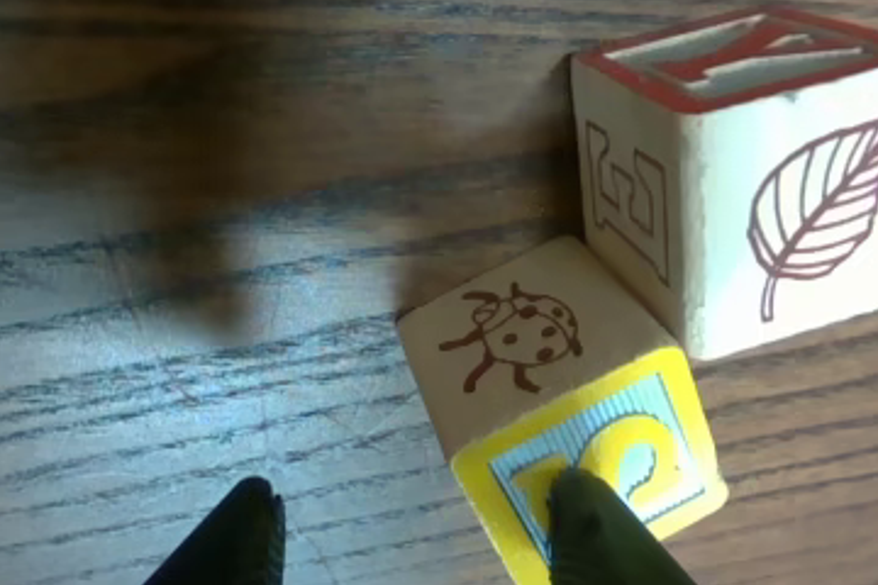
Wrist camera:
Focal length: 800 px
is the block at column 754, row 113 on the right or left of the robot hand in this shot? Return JSON.
=> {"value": "right"}
Down or up in the picture: which way must the brown ladybird drawing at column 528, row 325 go to end up at the block at column 754, row 113? Return JSON.
=> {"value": "up"}
In the camera view, which horizontal direction from the gripper is the brown ladybird drawing in? Return JSON.
=> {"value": "right"}
